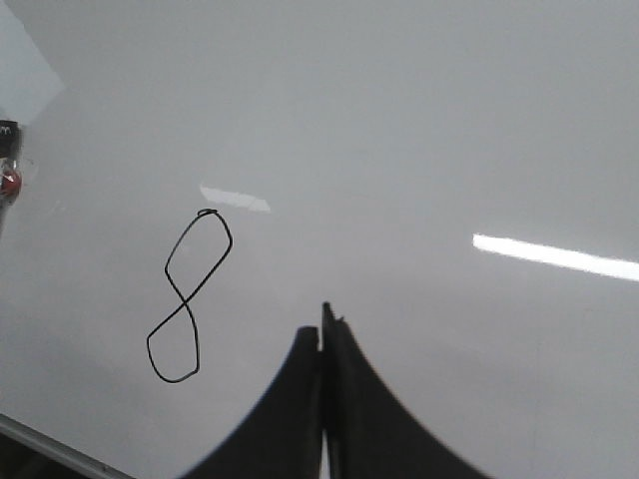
Not the pixel distance, the real one: how far is pixel (557, 66) from pixel (392, 330)? Give it in centimeters. Round it.
Answer:
23
Which object has the greater depth, pixel (557, 66) or pixel (135, 356)?
Answer:
pixel (135, 356)
distance from camera to pixel (120, 292)? Give it in centimeters. Round it.
Answer:
49
Can you tell how far pixel (392, 330) is from the camera? Give it in centimeters. Round it.
Answer:
39
What is the depth value of pixel (166, 317)? Give it in centimeters. Round it.
Answer:
47
In the actual world, pixel (166, 317) is how far from pixel (433, 285)? Give it in centimeters. Round it.
Answer:
25
What's the range from the camera to pixel (433, 285)? Give it in centimeters. Round it.
Answer:
38
